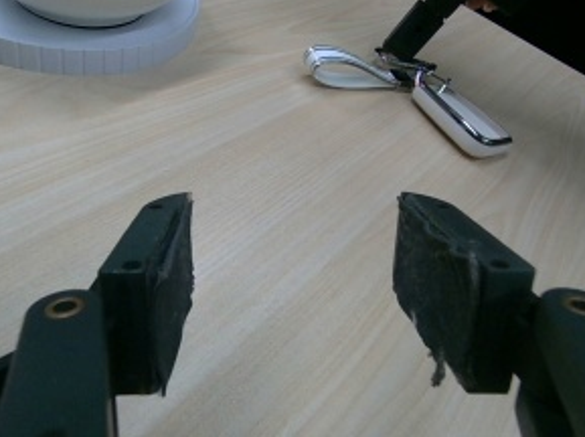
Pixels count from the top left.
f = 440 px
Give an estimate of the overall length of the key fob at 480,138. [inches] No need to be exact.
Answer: 3 in
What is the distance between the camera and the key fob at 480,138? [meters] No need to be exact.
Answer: 0.28 m
